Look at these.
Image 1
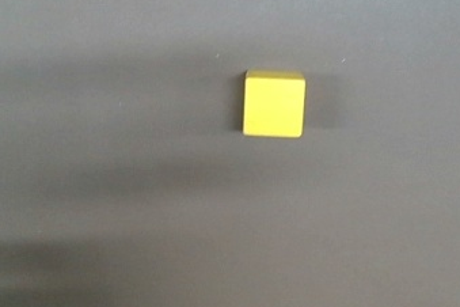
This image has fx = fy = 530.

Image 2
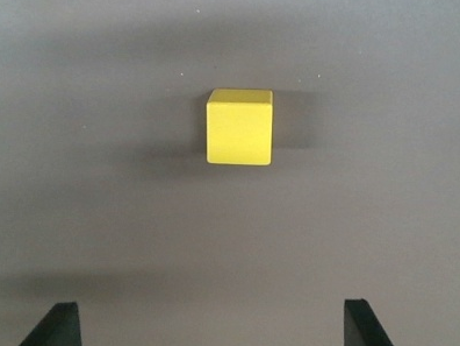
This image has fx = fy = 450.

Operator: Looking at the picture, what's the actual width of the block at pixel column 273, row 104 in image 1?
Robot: The block at pixel column 273, row 104 in image 1: about 2.0 in.
